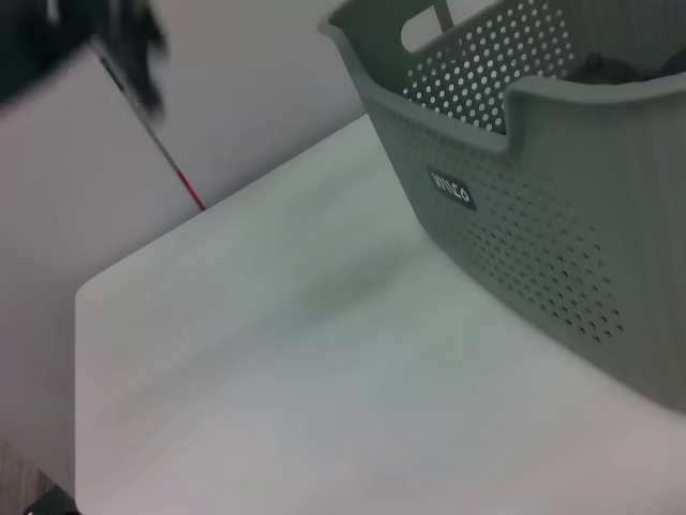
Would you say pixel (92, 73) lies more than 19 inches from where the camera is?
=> yes
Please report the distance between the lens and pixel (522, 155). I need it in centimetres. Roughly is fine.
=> I'd estimate 30 centimetres.
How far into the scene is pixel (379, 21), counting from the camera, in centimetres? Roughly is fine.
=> Pixel (379, 21) sits about 53 centimetres away.
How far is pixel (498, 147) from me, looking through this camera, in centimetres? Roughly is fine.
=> 30 centimetres, roughly.
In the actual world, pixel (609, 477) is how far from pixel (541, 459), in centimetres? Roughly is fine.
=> I get 4 centimetres.
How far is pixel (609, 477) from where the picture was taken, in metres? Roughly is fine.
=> Depth: 0.33 metres.
